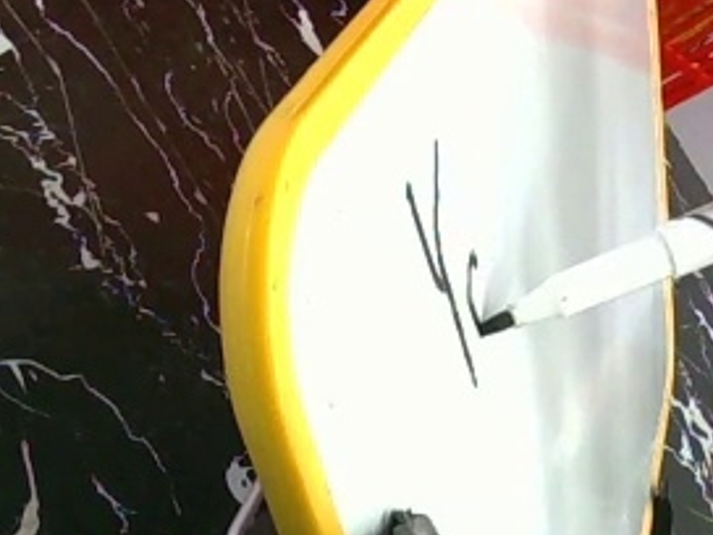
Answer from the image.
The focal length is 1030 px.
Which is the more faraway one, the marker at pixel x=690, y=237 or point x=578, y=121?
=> Point x=578, y=121 is farther.
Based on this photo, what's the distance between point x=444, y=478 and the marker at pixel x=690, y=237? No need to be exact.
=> The distance is about 62 mm.
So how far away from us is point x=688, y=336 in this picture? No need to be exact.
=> 618 mm, roughly.
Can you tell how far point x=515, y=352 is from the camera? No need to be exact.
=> About 209 mm.
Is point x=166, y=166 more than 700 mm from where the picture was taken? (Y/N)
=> N
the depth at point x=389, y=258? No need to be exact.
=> Point x=389, y=258 sits about 144 mm away.
